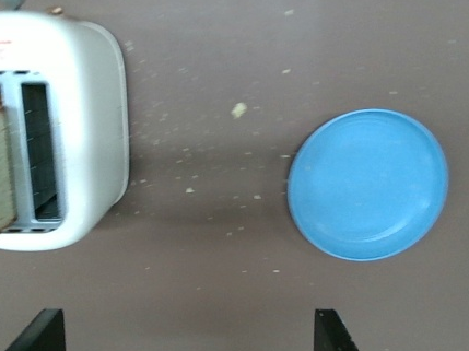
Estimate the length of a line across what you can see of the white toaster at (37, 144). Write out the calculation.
True size ≈ 21.7 cm
Edge pixels: (27, 12), (45, 250)
Size in pixels = √((45 - 27)² + (250 - 12)²) = 239 px
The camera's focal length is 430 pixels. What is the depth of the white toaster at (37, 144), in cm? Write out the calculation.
Distance from the camera = focal length · true size / size in pixels = 430 · 21.7 / 239 = 39.0 cm
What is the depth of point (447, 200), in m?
0.559
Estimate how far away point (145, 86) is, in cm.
53.0
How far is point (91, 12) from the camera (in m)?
0.512
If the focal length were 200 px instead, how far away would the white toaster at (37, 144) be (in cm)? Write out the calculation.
Distance from the camera = focal length · true size / size in pixels = 200 · 21.7 / 239 = 18.2 cm
